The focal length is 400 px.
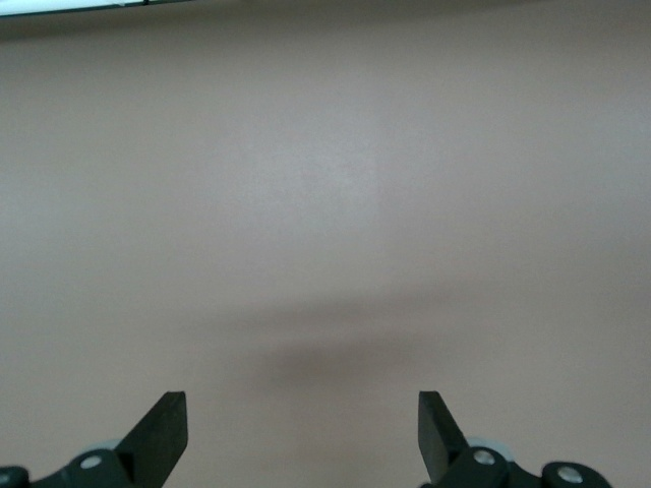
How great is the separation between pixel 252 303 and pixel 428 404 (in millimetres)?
471

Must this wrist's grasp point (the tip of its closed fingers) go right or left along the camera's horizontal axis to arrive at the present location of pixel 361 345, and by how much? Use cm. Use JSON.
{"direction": "right", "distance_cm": 5.9}

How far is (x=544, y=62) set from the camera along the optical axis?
1.842ft

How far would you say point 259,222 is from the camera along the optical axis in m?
0.577

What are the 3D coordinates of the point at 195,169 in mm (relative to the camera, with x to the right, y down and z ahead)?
(-193, -115, 572)

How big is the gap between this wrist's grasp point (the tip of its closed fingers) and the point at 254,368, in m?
0.454

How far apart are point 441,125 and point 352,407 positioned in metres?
0.438

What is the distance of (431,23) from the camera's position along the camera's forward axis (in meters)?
0.558

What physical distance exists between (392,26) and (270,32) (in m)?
0.174

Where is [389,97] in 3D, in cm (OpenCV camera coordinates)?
(8.7, -21.8, 56.5)

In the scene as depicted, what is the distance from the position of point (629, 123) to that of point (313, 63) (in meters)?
0.465

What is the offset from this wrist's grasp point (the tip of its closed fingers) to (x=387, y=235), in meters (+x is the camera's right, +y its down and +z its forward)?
(0.096, -0.081, 0.414)

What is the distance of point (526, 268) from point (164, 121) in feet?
1.879

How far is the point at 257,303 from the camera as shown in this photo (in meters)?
0.585

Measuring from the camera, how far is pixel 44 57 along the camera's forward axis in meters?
0.562

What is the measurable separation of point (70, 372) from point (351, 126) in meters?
0.559

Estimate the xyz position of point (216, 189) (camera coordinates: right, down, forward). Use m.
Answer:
(-0.164, -0.086, 0.574)

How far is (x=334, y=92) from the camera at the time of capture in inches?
22.22

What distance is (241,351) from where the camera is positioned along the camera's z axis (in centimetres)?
59.0

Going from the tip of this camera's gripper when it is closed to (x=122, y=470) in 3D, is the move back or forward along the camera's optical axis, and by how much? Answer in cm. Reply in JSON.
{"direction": "back", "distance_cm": 6.2}

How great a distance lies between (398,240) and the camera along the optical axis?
579mm

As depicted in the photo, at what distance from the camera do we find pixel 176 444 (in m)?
0.141
